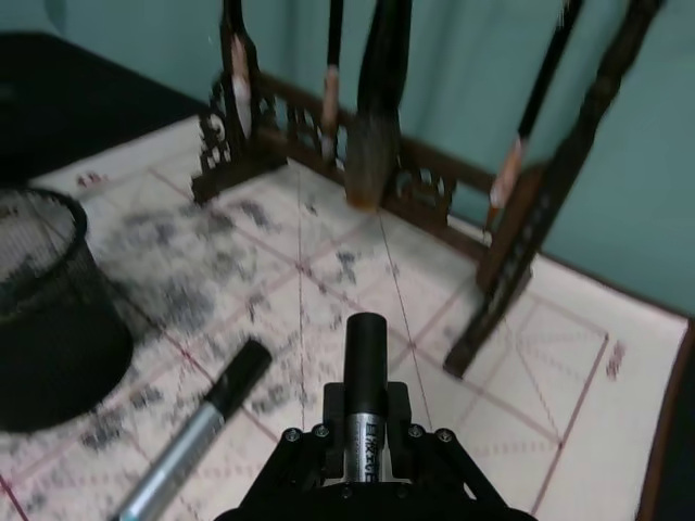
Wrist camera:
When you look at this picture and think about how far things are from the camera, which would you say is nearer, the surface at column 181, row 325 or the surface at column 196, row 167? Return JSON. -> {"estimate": "surface at column 181, row 325"}
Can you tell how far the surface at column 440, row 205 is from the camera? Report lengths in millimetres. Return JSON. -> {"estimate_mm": 262}
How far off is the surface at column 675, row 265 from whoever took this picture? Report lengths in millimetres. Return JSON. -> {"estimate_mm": 299}
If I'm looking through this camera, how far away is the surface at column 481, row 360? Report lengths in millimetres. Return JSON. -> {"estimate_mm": 266}
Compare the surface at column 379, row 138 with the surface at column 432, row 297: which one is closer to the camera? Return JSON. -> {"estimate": "surface at column 379, row 138"}
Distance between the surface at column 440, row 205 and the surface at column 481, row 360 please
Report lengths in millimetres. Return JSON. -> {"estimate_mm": 100}
